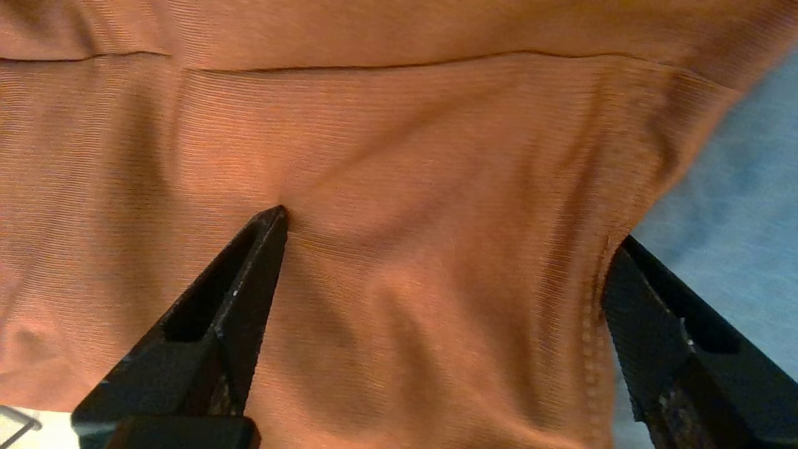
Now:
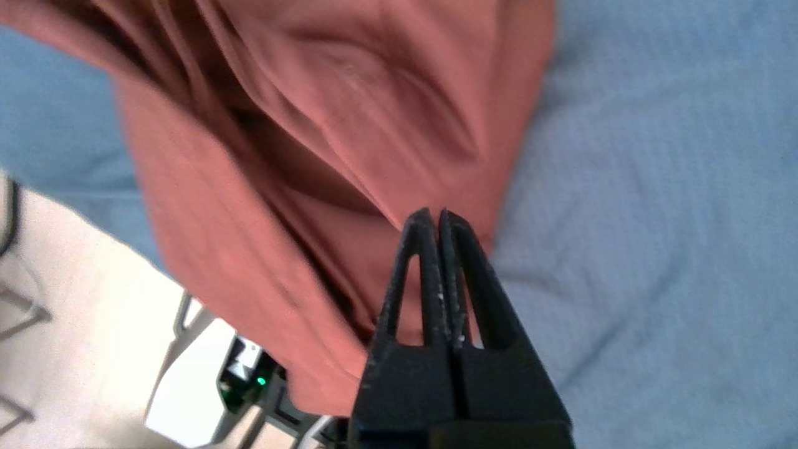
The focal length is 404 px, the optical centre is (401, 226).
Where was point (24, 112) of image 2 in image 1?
out of view
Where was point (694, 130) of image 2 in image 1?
out of view
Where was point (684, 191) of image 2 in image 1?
out of view
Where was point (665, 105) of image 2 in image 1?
out of view
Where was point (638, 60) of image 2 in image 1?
out of view
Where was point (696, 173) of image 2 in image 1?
out of view
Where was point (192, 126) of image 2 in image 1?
out of view
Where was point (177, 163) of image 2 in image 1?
out of view
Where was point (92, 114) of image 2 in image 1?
out of view
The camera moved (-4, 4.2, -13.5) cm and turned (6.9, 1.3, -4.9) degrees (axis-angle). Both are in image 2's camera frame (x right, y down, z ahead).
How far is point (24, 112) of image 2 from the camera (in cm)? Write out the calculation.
Match in image 1: out of view, so can't triangulate
Depth by eye ≈ 31.2 cm
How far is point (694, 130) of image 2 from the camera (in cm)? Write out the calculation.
Match in image 1: out of view, so can't triangulate
Depth by eye ≈ 22.0 cm
